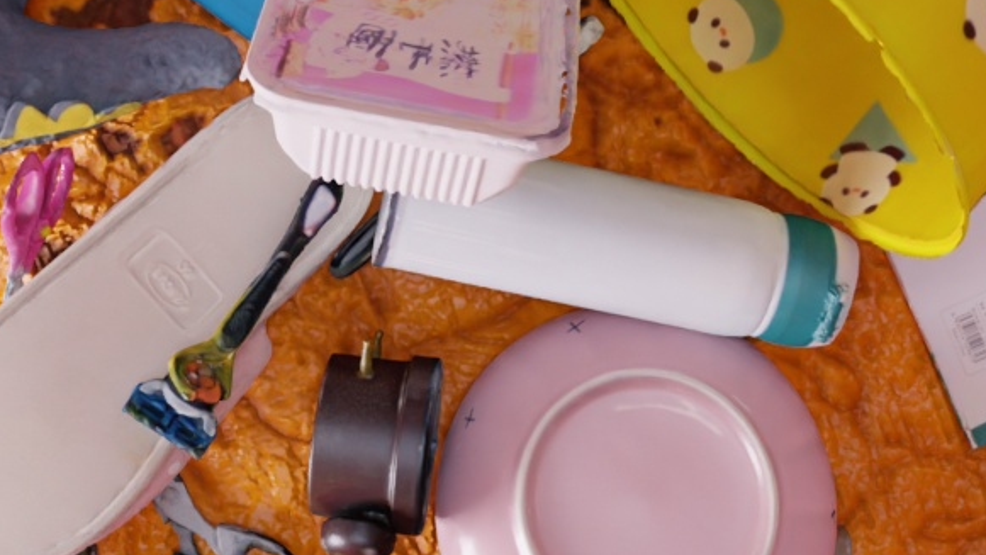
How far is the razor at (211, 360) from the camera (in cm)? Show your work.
Opposite edges: (321, 179), (165, 439)
Physical size across the line of sight ≈ 13.7 cm
Size in the image = √((321 - 165)² + (439 - 179)²) = 303 px
Focal length ≈ 1560 px
Depth = focal length × physical size / size in the image = 1560 × 13.7 / 303 = 70.5 cm
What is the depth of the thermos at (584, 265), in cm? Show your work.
Opposite edges: (384, 198), (854, 293)
Physical size across the line of sight ≈ 22.4 cm
Size in the image = √((854 - 384)² + (293 - 198)²) = 480 px
Depth = focal length × physical size / size in the image = 1560 × 22.4 / 480 = 72.8 cm
